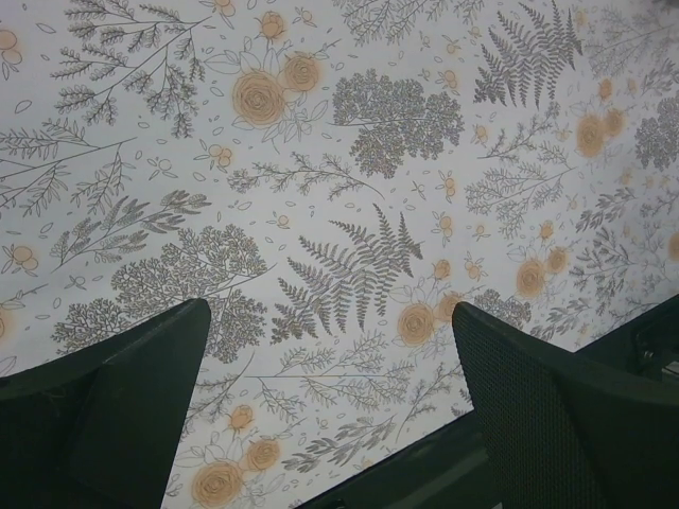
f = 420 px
point 290,282 range from camera:
33.6 centimetres.
point 667,211/point 75,22 farther from lens:
Point 667,211.
Euclidean point 667,211–point 75,22:
65.0 centimetres.
farther object (point 202,365 | point 649,372):
Point 649,372.
Euclidean point 202,365–point 290,282:
9.2 centimetres.
point 555,266 vs point 586,441 nearer:
Point 586,441.
